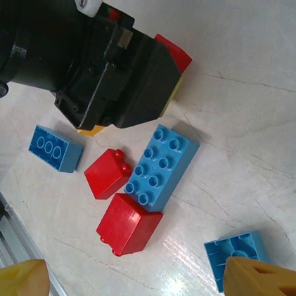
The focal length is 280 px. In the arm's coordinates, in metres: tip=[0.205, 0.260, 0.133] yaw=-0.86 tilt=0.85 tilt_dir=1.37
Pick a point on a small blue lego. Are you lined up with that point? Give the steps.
Small blue lego: pixel (231, 251)
Spot straight below the gripper: (228, 246)
Error right in the image ≈ 0.000 m
Error up in the image ≈ -0.003 m
Image right, in the arm's axes = (cos(yaw), sin(yaw)) = (cos(-0.86), sin(-0.86)) = (0.652, -0.758)
Image up, in the arm's axes = (-sin(yaw), cos(yaw)) = (0.758, 0.652)
Move = error right × image right + error up × image up = 0.000 × (0.652, -0.758) + (-0.003) × (0.758, 0.652) = (-0.002, -0.002) m
Goal = tip + move = (0.205, 0.260) + (-0.002, -0.002) = (0.203, 0.258) m
Length of the move = √((-0.002)² + (-0.002)²) = 0.003 m
Lined up (within 0.02 m)? 0.003 < 0.02, so yes
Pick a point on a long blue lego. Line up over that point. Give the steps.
Long blue lego: pixel (160, 167)
Spot straight below the gripper: (228, 246)
Error right in the image ≈ -0.045 m
Error up in the image ≈ 0.057 m
Image right, in the arm's axes = (cos(yaw), sin(yaw)) = (cos(-0.86), sin(-0.86)) = (0.652, -0.758)
Image up, in the arm's axes = (-sin(yaw), cos(yaw)) = (0.758, 0.652)
Move = error right × image right + error up × image up = -0.045 × (0.652, -0.758) + 0.057 × (0.758, 0.652) = (0.014, 0.071) m
Goal = tip + move = (0.205, 0.260) + (0.014, 0.071) = (0.219, 0.331) m
Length of the move = √(0.014² + 0.071²) = 0.072 m
Lined up before the move (within 0.02 m)? 0.072 ≥ 0.02, so no
